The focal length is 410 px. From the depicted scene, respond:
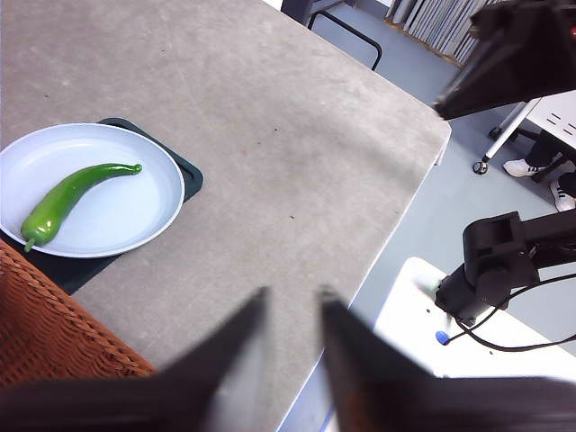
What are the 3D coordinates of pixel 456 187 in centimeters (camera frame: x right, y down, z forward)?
(85.7, -15.3, 217.0)

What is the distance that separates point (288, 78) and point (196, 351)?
0.78m

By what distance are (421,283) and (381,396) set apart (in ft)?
1.74

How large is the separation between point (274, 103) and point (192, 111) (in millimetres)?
158

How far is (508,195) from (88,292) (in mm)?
2339

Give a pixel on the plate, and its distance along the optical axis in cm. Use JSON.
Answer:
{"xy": [126, 225], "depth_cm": 47.4}

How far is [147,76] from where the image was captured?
665 millimetres

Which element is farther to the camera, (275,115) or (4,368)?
(275,115)

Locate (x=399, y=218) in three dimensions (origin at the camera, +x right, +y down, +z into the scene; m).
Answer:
(0.165, 0.003, 0.647)

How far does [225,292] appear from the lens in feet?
1.52

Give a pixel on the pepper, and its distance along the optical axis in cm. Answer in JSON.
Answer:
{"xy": [67, 197], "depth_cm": 45.6}

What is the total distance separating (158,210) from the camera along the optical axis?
19.73 inches

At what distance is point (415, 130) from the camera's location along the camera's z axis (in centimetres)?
84.0

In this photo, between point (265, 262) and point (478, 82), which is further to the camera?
point (265, 262)

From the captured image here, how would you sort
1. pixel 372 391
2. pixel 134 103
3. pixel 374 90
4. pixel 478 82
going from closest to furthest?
pixel 372 391, pixel 478 82, pixel 134 103, pixel 374 90

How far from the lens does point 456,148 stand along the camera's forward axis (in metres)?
2.44

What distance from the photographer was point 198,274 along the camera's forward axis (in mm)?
467

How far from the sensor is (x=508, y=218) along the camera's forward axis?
470 mm

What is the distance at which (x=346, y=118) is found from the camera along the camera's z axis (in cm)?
78.4
